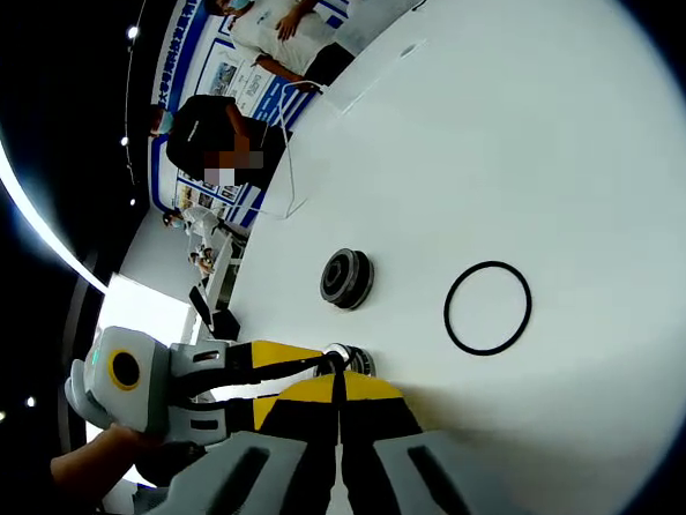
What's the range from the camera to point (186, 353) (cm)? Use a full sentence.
Point (186, 353) lies at roughly 14.8 cm from the camera.

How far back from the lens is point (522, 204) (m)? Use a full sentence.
Point (522, 204) lies at roughly 0.092 m from the camera.

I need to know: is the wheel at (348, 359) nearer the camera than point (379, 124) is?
yes

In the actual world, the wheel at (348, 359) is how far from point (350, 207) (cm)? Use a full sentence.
The direct distance between the wheel at (348, 359) and point (350, 207) works out to 15.6 cm.

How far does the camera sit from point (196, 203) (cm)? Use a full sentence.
The distance from the camera to point (196, 203) is 330.0 cm.

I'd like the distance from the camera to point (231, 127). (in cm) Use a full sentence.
Point (231, 127) is at a depth of 97.3 cm.

